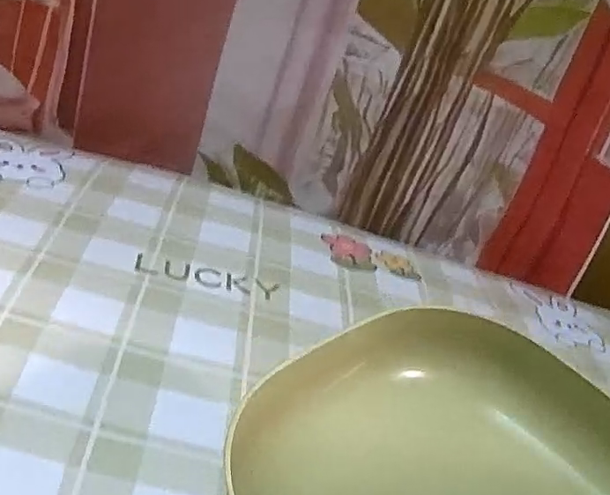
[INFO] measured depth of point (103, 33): 52 cm.
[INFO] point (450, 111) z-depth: 57 cm.
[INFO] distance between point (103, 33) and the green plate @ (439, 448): 45 cm.
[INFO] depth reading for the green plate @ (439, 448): 20 cm.
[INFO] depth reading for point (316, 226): 54 cm.
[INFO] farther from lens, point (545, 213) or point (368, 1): Point (545, 213).
